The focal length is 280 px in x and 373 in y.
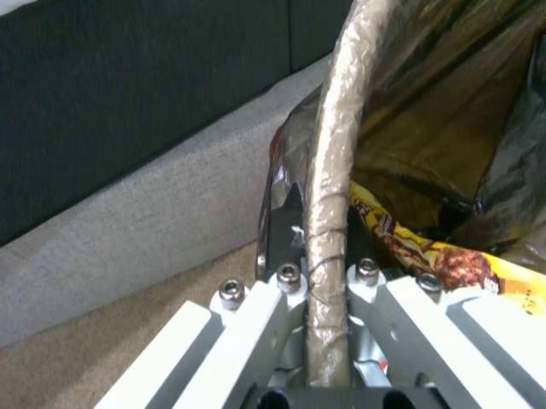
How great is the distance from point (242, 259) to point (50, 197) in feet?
0.871

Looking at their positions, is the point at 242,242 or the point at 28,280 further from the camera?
the point at 242,242

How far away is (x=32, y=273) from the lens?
0.330 meters

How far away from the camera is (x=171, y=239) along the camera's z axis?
389 millimetres

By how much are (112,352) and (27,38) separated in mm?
322

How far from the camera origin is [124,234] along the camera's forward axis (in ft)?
1.150

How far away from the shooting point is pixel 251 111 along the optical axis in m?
0.351

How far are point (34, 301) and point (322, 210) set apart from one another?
0.432 metres

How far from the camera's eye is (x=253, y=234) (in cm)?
46.0

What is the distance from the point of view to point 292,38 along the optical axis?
342 mm

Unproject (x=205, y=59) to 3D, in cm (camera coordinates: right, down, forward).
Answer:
(-6.9, -11.5, 28.8)

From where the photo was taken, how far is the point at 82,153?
0.865ft

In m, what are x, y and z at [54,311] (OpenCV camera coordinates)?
(-0.307, 0.111, 0.387)

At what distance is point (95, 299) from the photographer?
0.403 metres

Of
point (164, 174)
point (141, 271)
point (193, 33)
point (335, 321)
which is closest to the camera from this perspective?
point (335, 321)

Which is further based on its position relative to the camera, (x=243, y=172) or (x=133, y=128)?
(x=243, y=172)

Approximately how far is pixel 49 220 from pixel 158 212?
11.1 cm

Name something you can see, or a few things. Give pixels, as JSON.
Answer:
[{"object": "yellow snack wrapper", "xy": [455, 263]}]
